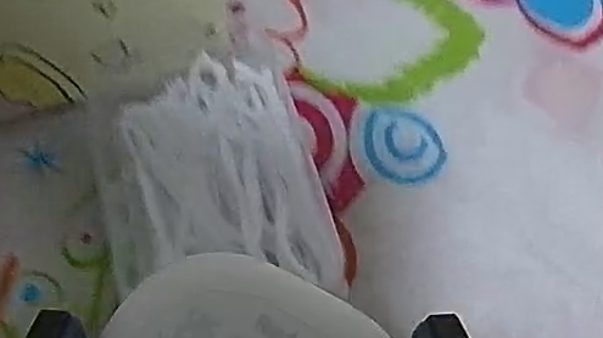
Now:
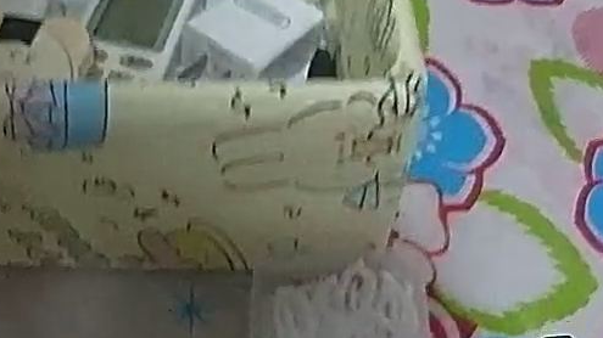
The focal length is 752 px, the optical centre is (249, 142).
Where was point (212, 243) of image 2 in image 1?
[33, 73]
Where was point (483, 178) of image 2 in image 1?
out of view
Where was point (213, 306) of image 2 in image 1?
[61, 150]
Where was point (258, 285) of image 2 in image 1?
[100, 110]
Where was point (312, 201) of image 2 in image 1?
out of view
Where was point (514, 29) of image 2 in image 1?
out of view
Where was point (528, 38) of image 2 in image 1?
out of view
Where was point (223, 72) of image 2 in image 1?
out of view
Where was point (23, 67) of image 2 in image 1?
out of view
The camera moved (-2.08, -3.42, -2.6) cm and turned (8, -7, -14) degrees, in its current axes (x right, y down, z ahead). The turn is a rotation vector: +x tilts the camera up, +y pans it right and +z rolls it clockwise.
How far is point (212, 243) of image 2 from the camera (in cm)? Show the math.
Match in image 1: (33, 73)
Lens distortion: too large to triangulate
Estimated depth ≈ 23.9 cm
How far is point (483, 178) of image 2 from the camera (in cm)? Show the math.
Match in image 1: out of view, so can't triangulate
Estimated depth ≈ 29.1 cm
